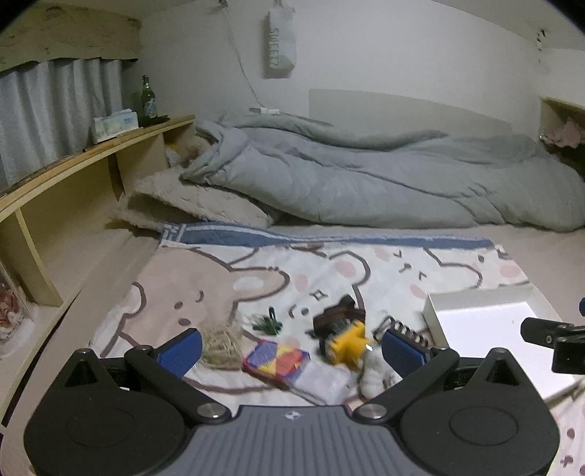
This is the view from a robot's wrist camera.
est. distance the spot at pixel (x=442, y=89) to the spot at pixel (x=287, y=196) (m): 1.038
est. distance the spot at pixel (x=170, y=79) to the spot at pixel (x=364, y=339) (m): 1.426
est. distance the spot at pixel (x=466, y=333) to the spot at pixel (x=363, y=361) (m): 0.241
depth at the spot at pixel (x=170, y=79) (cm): 103.5
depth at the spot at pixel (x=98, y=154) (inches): 22.4
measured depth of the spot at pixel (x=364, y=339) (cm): 41.9
